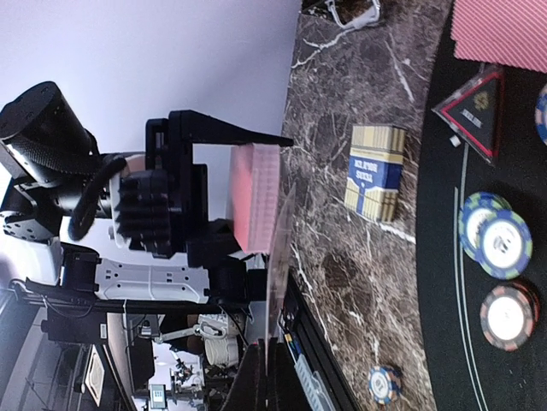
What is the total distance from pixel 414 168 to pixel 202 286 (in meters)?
0.371

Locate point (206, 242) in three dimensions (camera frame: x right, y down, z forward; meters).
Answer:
(-0.041, 0.025, 0.200)

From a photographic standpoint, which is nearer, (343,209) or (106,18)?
(343,209)

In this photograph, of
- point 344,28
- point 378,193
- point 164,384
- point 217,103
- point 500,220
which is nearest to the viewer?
point 500,220

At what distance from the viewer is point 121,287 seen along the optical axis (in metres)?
0.421

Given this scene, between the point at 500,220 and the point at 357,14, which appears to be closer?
the point at 500,220

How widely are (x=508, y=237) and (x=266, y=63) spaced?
1.844ft

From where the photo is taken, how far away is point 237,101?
58.8 centimetres

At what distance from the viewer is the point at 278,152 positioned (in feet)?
0.524

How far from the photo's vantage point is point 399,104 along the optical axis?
0.819ft

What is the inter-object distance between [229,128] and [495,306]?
20.8cm

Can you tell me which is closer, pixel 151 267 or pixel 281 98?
pixel 151 267

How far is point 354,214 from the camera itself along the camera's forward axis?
329mm

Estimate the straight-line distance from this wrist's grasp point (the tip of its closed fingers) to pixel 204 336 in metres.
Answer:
0.868

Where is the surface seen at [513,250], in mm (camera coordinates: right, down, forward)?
(138, 25, 122)

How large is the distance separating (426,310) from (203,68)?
22.15 inches

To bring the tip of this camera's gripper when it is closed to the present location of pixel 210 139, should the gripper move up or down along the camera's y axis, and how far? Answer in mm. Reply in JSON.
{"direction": "up", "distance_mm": 95}

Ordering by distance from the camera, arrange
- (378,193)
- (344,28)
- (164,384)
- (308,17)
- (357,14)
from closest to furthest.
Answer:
(378,193)
(357,14)
(344,28)
(308,17)
(164,384)

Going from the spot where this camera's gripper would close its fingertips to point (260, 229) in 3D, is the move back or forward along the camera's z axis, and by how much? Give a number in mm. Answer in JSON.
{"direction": "forward", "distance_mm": 72}

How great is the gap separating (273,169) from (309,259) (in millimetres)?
307

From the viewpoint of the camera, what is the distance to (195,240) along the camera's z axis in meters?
0.201

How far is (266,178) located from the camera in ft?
0.526

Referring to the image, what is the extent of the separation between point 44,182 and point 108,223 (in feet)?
1.711

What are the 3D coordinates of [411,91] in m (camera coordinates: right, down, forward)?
(0.133, -0.105, 0.231)

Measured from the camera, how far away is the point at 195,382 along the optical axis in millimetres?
3049

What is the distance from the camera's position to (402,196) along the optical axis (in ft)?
0.818

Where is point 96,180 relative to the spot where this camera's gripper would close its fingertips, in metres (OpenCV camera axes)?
(-0.080, -0.064, 0.029)
